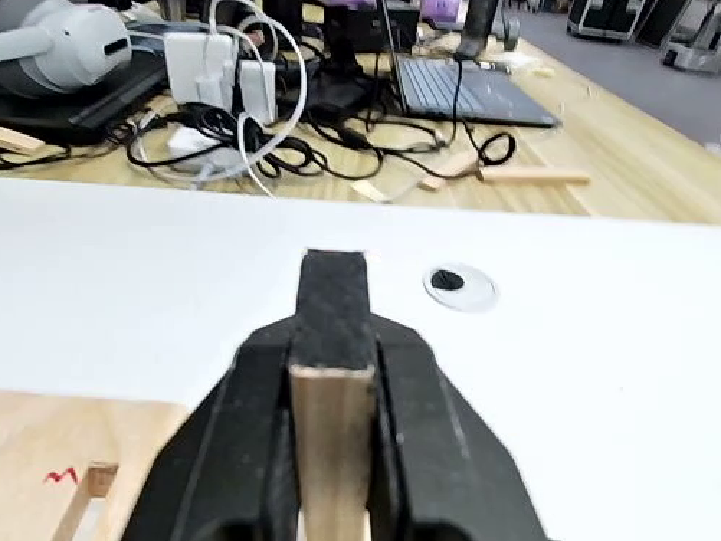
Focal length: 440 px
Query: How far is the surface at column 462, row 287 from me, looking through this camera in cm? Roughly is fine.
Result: 34
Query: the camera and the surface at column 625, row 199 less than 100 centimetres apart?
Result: Yep
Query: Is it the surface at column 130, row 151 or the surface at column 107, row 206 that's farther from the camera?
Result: surface at column 130, row 151
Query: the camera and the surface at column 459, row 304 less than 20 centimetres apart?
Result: Nope
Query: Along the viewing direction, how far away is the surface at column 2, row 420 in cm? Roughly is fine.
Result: 18
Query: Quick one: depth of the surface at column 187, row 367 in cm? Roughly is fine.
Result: 25
